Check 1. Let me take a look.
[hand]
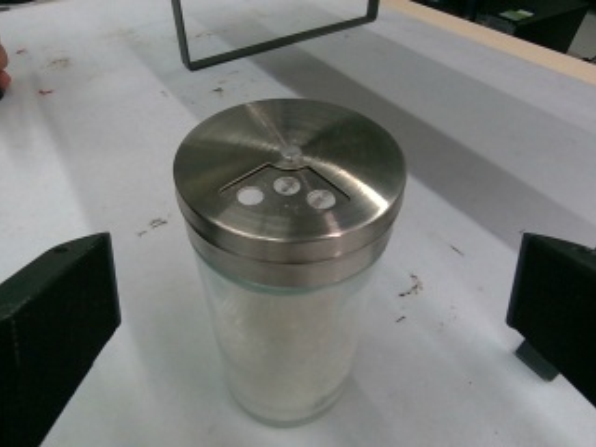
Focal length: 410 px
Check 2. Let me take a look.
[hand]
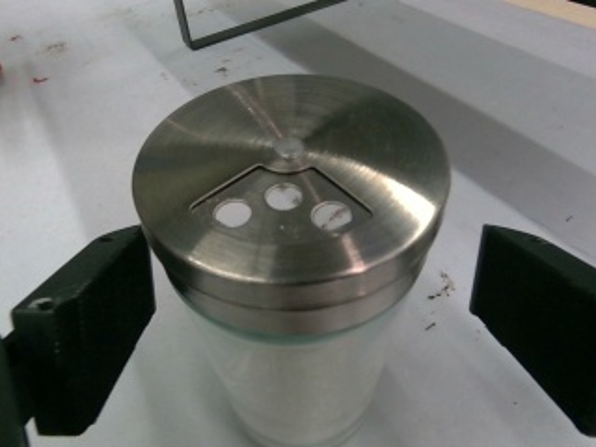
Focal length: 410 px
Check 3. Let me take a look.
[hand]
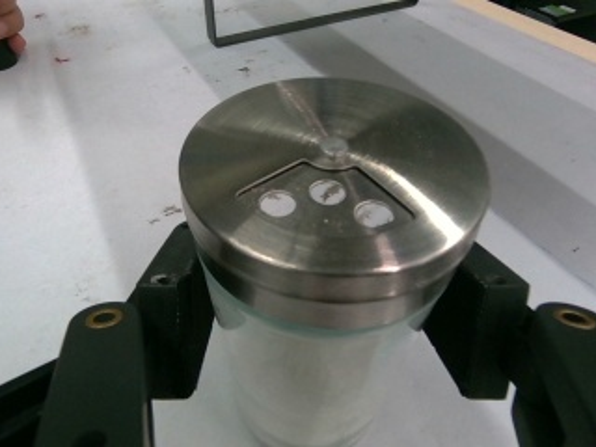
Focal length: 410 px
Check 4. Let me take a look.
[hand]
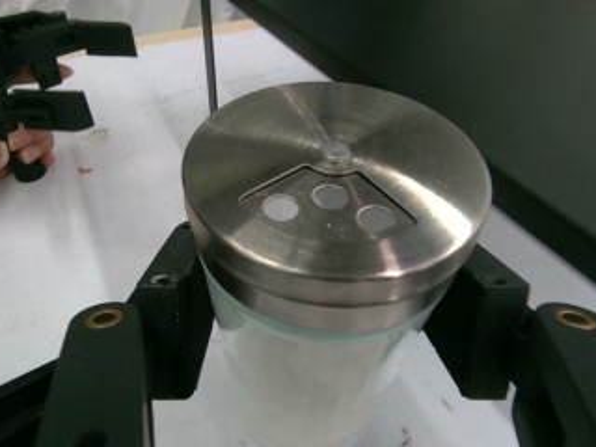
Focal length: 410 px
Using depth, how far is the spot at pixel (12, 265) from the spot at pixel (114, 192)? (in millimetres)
90 mm.
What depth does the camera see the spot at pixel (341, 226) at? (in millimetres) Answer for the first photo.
73 mm.
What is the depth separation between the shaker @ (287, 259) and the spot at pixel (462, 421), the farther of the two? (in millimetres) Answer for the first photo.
73 mm.
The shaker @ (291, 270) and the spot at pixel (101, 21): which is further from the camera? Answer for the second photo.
The spot at pixel (101, 21).
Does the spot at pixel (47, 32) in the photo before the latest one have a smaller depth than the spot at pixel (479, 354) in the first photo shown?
No.
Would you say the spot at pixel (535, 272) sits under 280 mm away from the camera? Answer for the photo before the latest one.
Yes.
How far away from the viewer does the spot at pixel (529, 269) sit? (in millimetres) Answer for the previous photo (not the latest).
181 mm.
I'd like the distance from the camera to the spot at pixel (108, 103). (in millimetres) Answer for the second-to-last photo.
254 mm.
